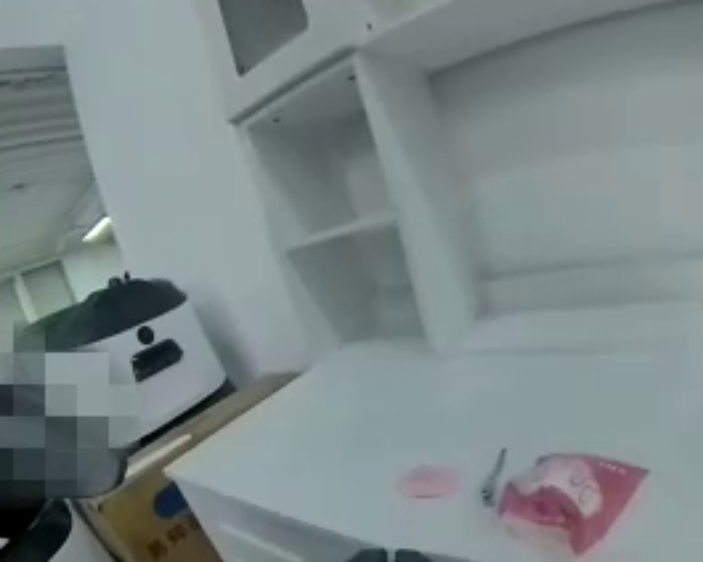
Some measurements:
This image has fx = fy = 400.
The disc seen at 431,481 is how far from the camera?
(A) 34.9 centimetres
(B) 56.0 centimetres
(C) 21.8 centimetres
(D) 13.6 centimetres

(A)

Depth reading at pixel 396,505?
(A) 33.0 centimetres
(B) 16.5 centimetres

(A)

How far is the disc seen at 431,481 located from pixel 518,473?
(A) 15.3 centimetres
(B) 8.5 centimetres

(B)

